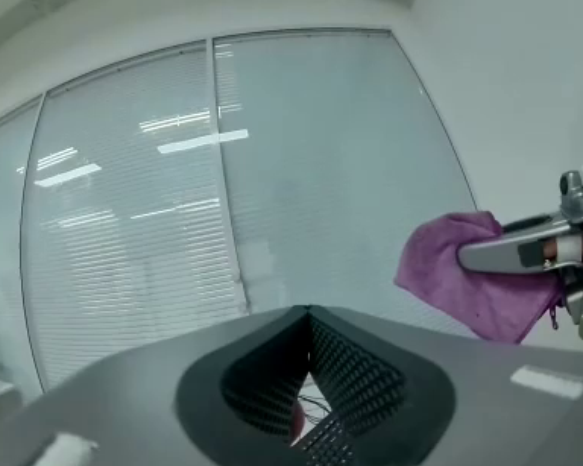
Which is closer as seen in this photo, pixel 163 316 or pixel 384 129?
pixel 163 316

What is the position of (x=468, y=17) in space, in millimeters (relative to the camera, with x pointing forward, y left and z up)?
(650, -902, 1065)

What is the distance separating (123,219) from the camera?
0.821 metres

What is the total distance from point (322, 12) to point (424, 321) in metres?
1.642

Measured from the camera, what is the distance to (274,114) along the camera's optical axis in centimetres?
88.6

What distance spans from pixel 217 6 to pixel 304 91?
2.596 ft

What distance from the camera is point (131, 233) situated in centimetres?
81.9

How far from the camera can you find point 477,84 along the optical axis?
2.579 feet

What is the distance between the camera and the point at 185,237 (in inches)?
32.63

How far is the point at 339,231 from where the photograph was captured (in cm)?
86.1

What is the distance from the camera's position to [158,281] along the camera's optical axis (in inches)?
31.91

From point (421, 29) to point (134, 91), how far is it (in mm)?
1701

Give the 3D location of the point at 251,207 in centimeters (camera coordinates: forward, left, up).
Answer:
(85.2, 15.2, 9.5)

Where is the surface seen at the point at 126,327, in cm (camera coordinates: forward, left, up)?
(79.0, 63.7, -38.5)

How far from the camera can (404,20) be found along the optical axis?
95.9cm

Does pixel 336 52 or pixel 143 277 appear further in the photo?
pixel 336 52

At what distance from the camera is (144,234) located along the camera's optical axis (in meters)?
0.822

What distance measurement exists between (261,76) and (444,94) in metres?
0.971

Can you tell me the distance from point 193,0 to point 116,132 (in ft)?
3.057

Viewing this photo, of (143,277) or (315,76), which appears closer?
(143,277)

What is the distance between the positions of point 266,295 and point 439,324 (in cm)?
72.0
